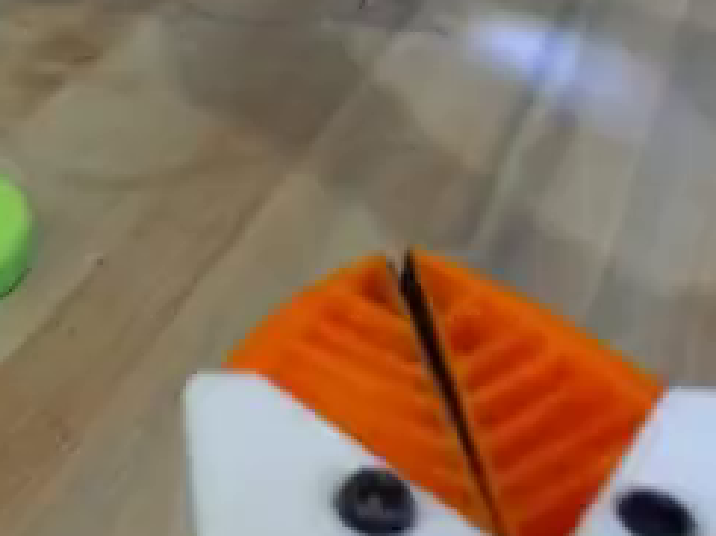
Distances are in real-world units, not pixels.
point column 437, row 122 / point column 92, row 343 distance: 23.9 centimetres
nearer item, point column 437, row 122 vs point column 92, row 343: point column 92, row 343
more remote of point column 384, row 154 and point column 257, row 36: point column 257, row 36
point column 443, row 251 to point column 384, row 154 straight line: 7.9 centimetres
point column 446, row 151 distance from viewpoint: 54.7 centimetres
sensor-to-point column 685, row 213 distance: 52.7 centimetres
